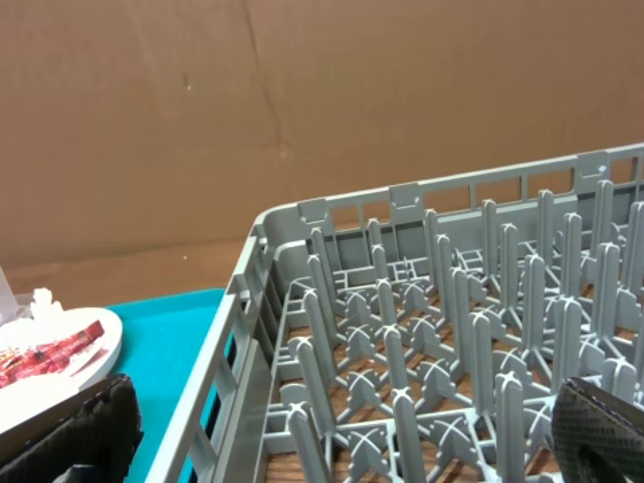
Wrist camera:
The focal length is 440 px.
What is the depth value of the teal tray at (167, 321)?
484 mm
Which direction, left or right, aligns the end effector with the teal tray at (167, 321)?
left
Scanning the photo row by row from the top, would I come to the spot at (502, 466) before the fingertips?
no
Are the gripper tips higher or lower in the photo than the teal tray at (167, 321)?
lower
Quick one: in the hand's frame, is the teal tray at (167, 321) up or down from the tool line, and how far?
212 mm down
